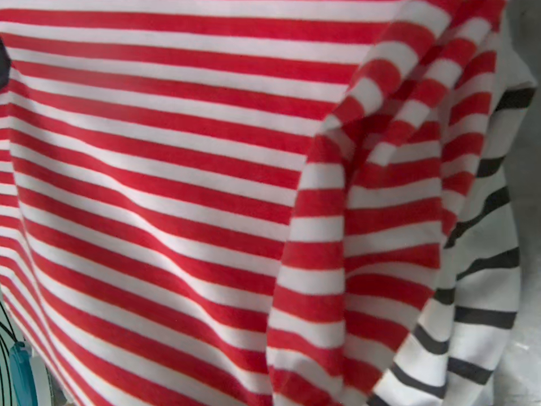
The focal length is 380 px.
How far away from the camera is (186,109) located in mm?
127

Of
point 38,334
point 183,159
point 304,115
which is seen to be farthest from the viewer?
point 38,334

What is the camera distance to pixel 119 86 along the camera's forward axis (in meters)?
0.140

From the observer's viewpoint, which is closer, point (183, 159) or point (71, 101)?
point (183, 159)

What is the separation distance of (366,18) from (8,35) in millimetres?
158

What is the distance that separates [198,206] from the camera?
4.92 inches

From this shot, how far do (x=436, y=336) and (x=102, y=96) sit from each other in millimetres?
140

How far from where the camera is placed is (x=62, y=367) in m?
0.164

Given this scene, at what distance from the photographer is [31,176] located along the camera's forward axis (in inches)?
6.43

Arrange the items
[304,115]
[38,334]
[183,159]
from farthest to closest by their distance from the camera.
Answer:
[38,334], [183,159], [304,115]

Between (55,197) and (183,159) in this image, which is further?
(55,197)

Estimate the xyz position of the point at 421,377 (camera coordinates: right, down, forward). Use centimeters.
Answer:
(5.1, 5.5, 12.5)

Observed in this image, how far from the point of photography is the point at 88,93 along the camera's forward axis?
5.85 inches

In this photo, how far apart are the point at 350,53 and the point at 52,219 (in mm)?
128

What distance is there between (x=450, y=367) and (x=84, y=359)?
131 mm

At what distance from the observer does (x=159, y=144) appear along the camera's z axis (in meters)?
0.132

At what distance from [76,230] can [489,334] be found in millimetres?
154

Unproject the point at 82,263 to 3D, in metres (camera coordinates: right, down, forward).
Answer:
(-0.070, 0.021, 0.149)

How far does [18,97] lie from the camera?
17.3 centimetres

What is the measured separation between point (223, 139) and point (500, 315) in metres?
0.106

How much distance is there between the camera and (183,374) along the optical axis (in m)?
0.122

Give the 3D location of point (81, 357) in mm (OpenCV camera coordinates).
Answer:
(-69, 53, 145)
